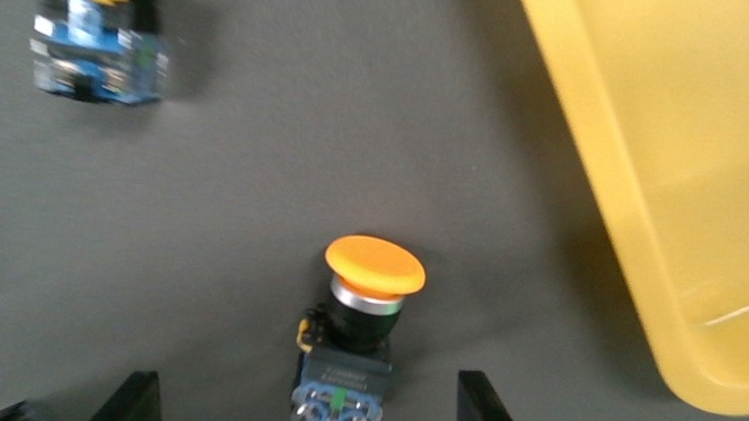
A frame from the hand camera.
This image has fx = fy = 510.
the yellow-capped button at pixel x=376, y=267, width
3.8cm

